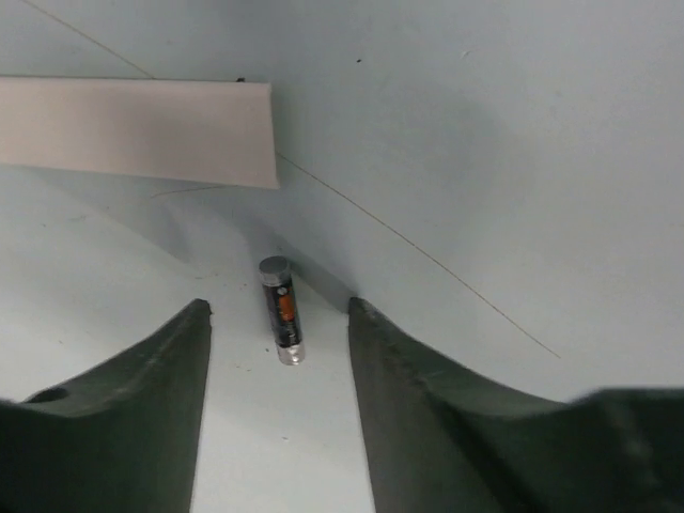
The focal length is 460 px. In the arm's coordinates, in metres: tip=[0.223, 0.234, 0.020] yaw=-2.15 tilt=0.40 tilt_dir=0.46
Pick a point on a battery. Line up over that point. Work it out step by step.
Battery: pixel (274, 266)
Where the gripper would land: (282, 307)
Offset right in the picture: about -0.004 m
Offset up in the picture: about 0.014 m
Picture right, in the arm's axes = (cos(yaw), sin(yaw)) = (cos(-2.15), sin(-2.15)) = (-0.547, -0.837)
Picture up, in the arm's axes = (-sin(yaw), cos(yaw)) = (0.837, -0.547)
Move = offset right * picture right + offset up * picture up = -0.004 * (-0.547, -0.837) + 0.014 * (0.837, -0.547) = (0.014, -0.004) m
New position = tip + move = (0.223, 0.234) + (0.014, -0.004) = (0.237, 0.230) m
Length of the move = sqrt(0.014^2 + (-0.004)^2) = 0.015 m
Lined up to begin with (within 0.02 m)? 0.015 < 0.02, so yes
